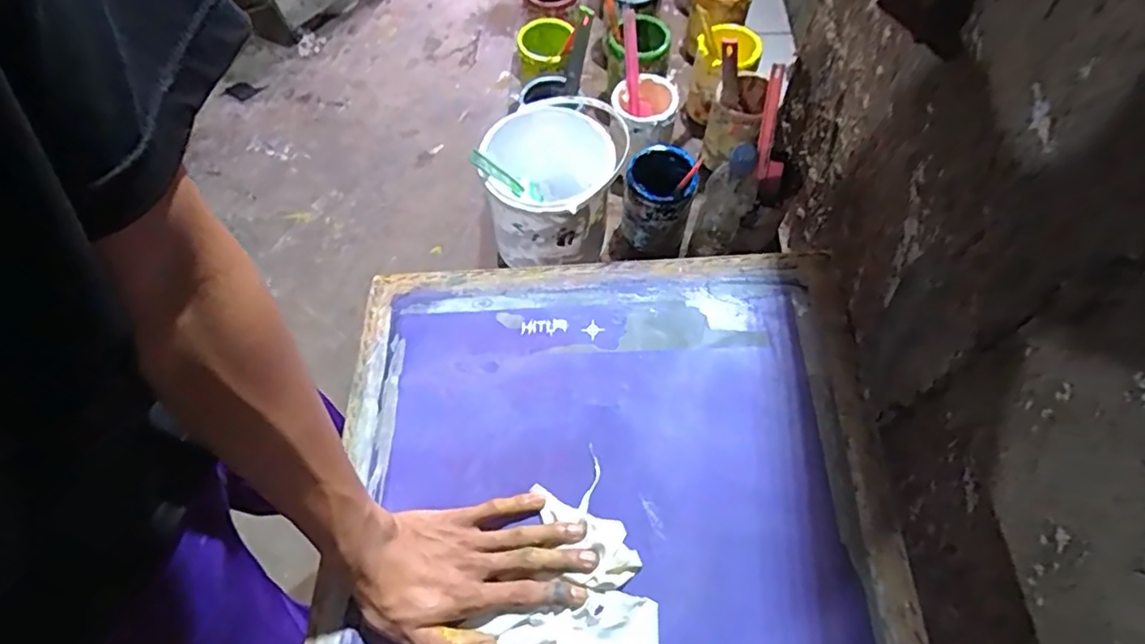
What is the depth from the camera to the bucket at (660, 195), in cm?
88.9
